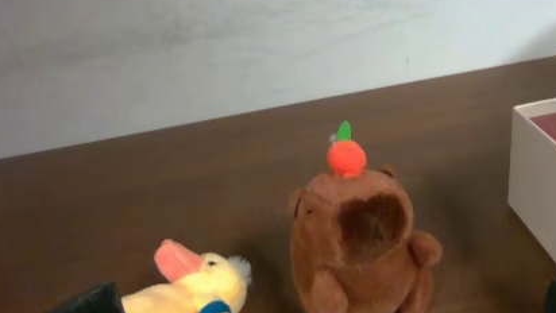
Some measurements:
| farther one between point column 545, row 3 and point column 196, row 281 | Point column 545, row 3 |
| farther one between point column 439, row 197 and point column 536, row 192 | Point column 439, row 197 |
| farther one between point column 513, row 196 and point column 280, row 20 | Point column 280, row 20 |
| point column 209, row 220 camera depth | 0.434 m |
